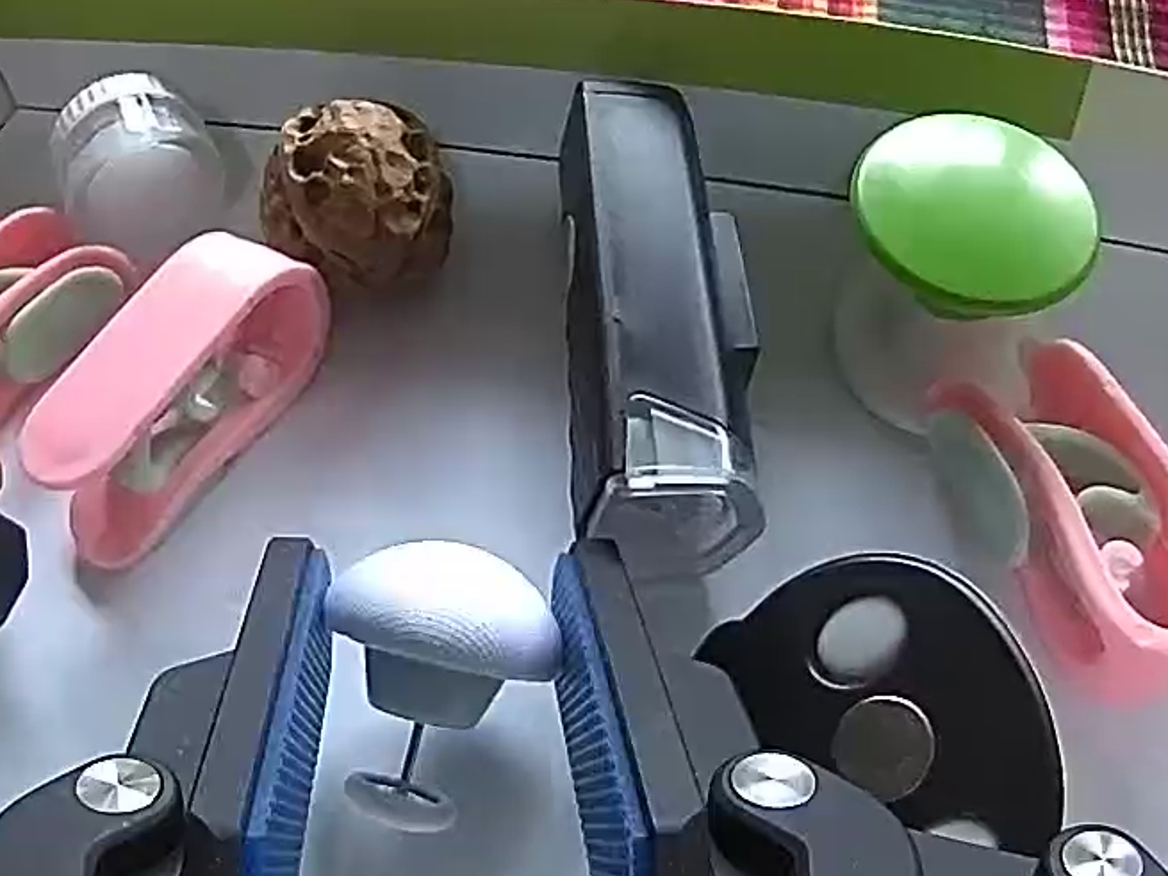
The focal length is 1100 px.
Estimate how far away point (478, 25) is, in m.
0.168
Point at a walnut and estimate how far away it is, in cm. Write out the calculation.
Pixel: (352, 193)
Edge pixels: (259, 196), (452, 196)
Apparent size = 452 - 259 = 193 px
Real size ≈ 2.9 cm
Distance = focal length × real size / apparent size = 1100 × 2.9 / 193 = 16.5 cm
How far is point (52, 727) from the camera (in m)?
0.133
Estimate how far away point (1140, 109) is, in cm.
13.4
